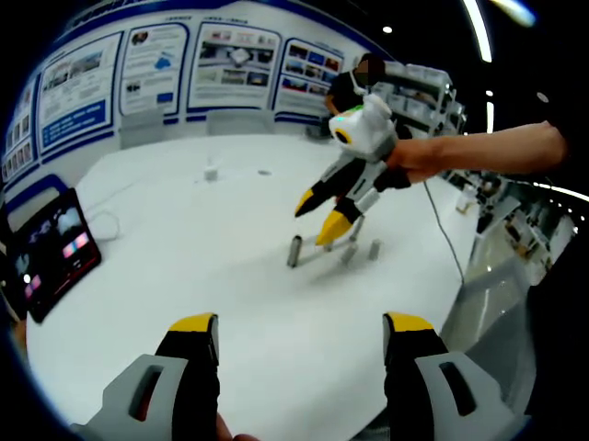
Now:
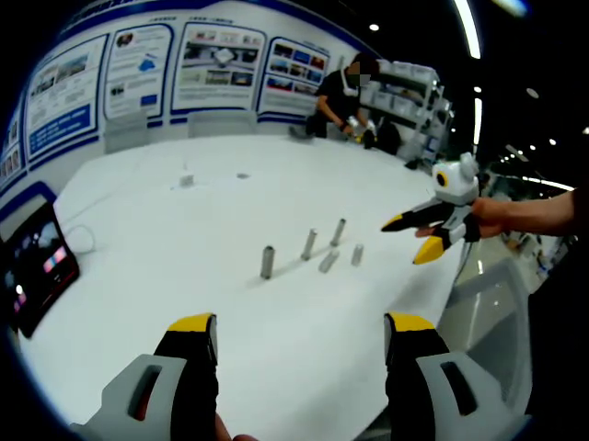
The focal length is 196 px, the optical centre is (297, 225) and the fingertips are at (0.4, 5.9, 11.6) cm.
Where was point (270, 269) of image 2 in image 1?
[296, 258]
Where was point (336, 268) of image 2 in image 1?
[355, 261]
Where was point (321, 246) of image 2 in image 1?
[341, 240]
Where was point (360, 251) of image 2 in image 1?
[377, 246]
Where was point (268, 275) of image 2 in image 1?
[294, 263]
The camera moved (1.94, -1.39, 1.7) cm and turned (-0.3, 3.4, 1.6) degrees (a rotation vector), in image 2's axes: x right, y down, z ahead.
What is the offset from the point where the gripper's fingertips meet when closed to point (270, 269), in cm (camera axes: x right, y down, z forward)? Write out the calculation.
Match in image 1: (296, 258)
Lens distortion: too large to triangulate
Depth by eye ≈ 26.6 cm
Right of the camera ≈ -3.8 cm
Down from the camera ≈ 6.2 cm
Offset = (right, down, depth) - fingertips = (-3.8, 6.2, 26.6) - (0.4, 5.9, 11.6) = (-4.2, 0.3, 15.0) cm
If I closed now, would that point be between the fingertips? no
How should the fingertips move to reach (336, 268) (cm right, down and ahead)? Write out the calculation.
Match in image 1: (355, 261)
Lens distortion: small
Corrected for the turn = (355, 261) rotated by (0.3, -3.4, -1.6) degrees = (343, 258)
Shift in y = 258 - 268 = -10 px
Pixels from centre = 258 - 225 = 33 px
Depth = (focal length * move down - pixels from centre * move ahead) / shift = (196 * (-1.39) - 33 * 1.7) / (-10) = (-272.44 - 56.1) / (-10) = -328.54 / (-10) = 32.9 cm
Right of the camera ≈ 6.7 cm
Down from the camera ≈ 7.5 cm
Offset = (right, down, depth) - fingertips = (6.7, 7.5, 32.9) - (0.4, 5.9, 11.6) = (6.3, 1.6, 21.3) cm
If I closed now, would that point be between the fingertips? no
